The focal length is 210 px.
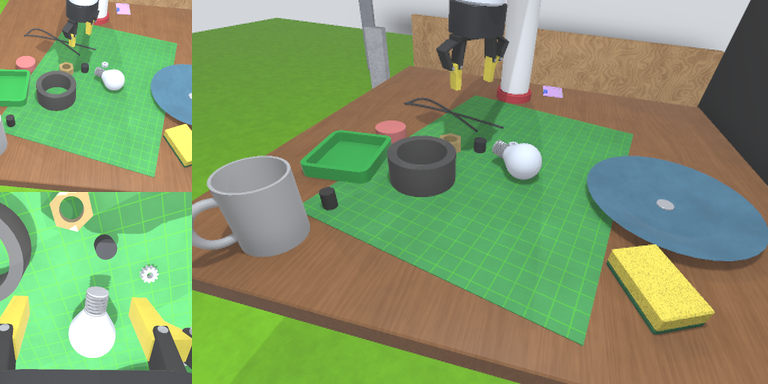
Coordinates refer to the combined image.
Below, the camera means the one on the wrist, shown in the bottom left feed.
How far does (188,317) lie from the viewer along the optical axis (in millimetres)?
309

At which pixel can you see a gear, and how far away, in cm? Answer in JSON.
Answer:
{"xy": [150, 276], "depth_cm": 26.9}

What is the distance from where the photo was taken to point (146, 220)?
0.794 ft

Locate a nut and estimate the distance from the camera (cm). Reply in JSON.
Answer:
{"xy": [75, 221], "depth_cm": 21.4}

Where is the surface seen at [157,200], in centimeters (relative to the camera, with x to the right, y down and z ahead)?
(6.3, -9.2, 23.4)

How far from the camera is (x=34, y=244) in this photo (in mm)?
239

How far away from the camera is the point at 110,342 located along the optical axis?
25.0cm

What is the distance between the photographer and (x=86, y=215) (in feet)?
0.695

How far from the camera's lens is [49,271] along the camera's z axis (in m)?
0.256

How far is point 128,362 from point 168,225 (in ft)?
0.677

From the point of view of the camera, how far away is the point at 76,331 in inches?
9.66

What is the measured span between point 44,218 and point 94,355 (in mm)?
164

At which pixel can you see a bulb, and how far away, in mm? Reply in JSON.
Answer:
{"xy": [93, 326], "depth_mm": 241}

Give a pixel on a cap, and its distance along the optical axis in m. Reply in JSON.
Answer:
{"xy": [105, 247], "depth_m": 0.228}

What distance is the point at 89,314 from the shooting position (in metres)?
0.244

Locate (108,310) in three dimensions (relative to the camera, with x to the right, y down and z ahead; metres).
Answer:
(0.016, 0.030, 0.291)
